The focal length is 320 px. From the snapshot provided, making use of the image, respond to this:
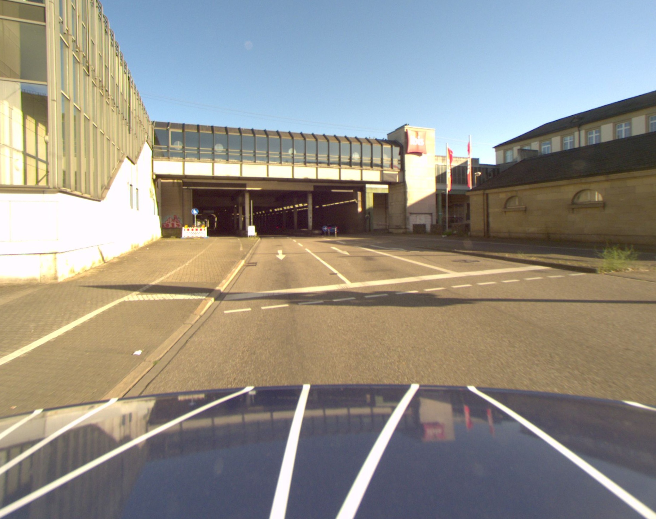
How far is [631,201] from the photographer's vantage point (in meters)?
16.7

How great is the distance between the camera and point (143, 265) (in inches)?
477

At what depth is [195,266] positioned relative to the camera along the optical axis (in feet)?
40.3

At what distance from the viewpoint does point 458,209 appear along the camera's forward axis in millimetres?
52998

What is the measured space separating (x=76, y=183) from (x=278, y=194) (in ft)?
142

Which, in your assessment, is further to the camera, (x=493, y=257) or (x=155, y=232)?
(x=155, y=232)

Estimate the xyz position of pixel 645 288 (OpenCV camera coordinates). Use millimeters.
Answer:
(6626, 558, 7287)

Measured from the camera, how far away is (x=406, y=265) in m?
11.8

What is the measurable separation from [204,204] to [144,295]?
48.8 metres

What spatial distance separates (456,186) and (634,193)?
3023 cm

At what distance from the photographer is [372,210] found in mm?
41140

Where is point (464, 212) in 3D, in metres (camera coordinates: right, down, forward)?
(21.48, -7.53, 51.79)

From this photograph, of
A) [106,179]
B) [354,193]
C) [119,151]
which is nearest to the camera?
[106,179]

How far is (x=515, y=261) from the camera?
37.2ft

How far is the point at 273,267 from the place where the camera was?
12.6 metres

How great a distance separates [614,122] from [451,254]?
40557 mm

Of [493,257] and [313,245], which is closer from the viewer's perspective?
[493,257]

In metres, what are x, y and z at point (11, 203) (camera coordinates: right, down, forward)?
(-7.67, -1.34, 7.18)

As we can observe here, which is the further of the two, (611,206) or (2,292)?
(611,206)

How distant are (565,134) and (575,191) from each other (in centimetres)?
3312

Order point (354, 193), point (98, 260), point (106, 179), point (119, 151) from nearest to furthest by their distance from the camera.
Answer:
point (98, 260) → point (106, 179) → point (119, 151) → point (354, 193)

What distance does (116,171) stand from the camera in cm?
1252

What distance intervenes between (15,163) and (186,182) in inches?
960
